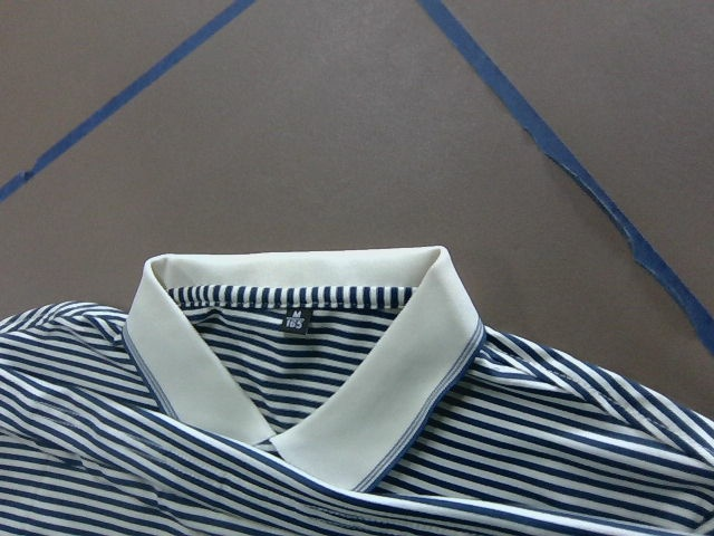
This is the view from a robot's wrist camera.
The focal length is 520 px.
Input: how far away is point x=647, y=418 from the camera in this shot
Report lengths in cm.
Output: 21
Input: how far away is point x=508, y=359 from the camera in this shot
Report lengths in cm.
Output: 23
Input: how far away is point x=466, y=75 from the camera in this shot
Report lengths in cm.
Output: 27
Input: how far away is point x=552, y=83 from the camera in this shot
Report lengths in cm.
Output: 26
